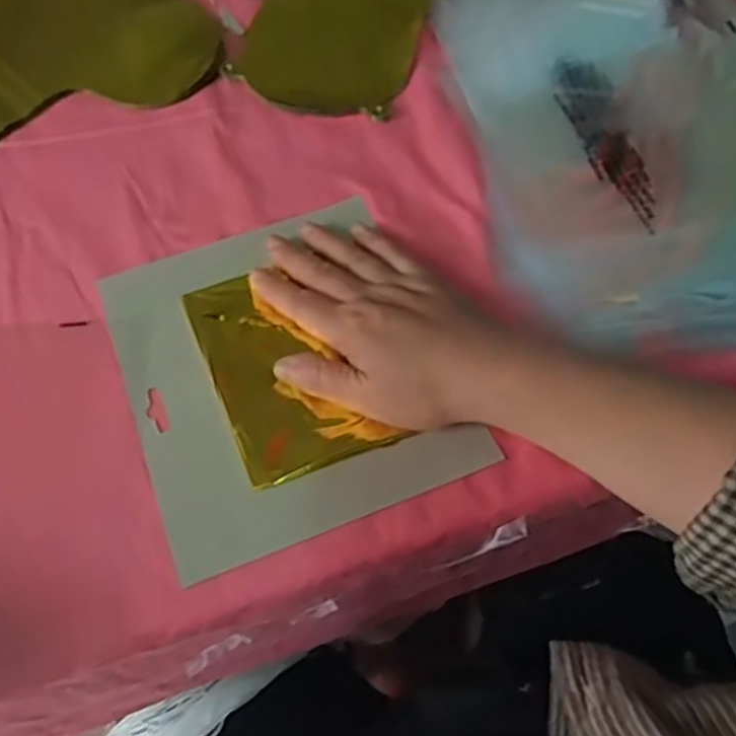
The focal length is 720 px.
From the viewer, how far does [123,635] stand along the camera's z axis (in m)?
0.314

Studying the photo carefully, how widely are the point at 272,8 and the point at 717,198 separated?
327 mm

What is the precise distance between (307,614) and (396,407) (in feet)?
0.381

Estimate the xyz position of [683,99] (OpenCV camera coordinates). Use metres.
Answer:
(0.194, -0.163, 0.446)

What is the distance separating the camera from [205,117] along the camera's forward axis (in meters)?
0.480

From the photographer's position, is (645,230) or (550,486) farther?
(645,230)

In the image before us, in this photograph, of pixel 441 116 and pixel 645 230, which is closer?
pixel 645 230

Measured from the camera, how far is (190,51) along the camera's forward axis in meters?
0.508

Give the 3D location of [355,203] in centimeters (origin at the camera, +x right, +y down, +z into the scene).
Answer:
(-0.7, -9.8, 44.0)

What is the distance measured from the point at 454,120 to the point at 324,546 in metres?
0.286

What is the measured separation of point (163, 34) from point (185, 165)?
120mm

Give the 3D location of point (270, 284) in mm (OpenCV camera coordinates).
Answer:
(-54, -45, 404)

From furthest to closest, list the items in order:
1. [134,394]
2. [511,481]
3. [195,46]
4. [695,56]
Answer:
[195,46], [695,56], [134,394], [511,481]

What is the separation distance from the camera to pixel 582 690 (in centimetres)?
29.9

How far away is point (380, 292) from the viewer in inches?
14.98

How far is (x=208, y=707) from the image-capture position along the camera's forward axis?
46.6 centimetres

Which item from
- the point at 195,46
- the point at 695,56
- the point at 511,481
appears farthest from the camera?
the point at 195,46

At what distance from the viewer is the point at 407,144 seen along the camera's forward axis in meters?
0.468

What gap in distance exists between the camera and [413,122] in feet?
1.557

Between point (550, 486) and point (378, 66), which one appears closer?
point (550, 486)

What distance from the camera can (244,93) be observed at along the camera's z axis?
1.602ft

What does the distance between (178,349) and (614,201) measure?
25.8 cm

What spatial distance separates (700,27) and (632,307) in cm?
21.6
